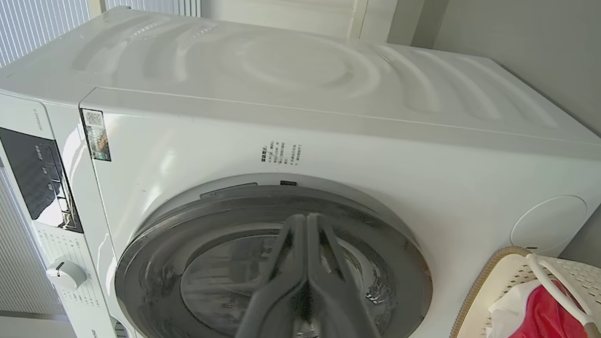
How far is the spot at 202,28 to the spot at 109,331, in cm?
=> About 61.4cm.
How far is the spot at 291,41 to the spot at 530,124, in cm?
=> About 45.0cm.
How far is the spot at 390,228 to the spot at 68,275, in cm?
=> About 51.6cm.
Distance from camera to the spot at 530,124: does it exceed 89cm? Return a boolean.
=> False
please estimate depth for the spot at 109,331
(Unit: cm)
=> About 65.8cm.
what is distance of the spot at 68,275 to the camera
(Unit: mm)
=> About 565mm.
